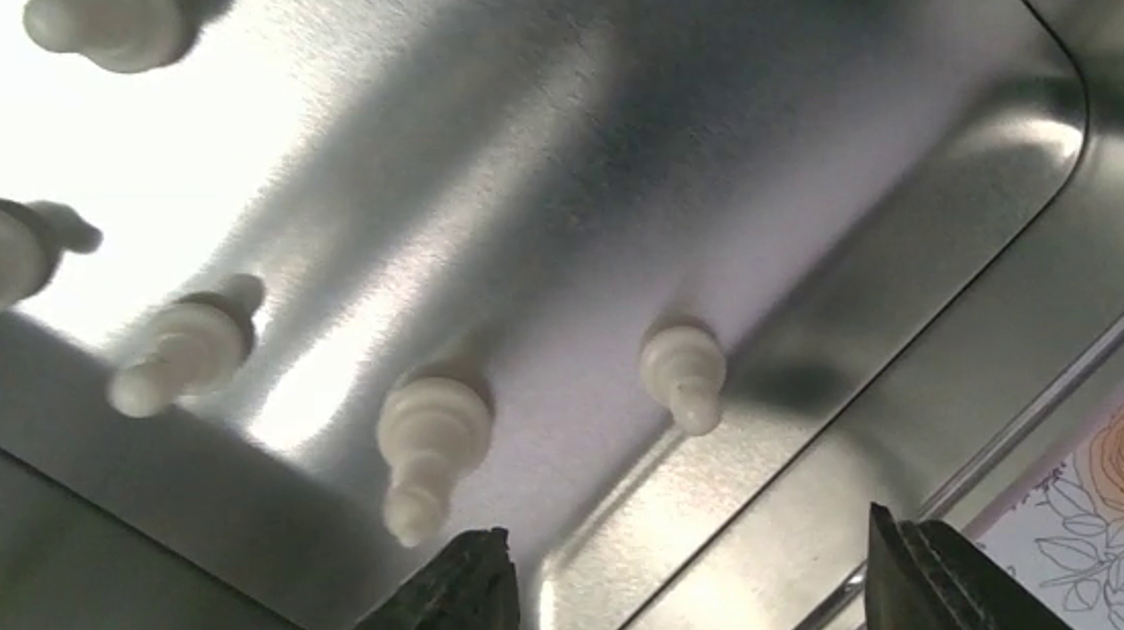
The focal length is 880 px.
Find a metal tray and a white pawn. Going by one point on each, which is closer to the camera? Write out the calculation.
Metal tray: at (745, 51), depth ≈ 15.2 cm
White pawn: at (121, 21), depth ≈ 12.6 cm
Comparison: 12.6 < 15.2
Closer: white pawn
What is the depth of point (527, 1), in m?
0.14
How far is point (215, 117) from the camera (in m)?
0.14
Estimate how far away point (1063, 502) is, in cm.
19.5
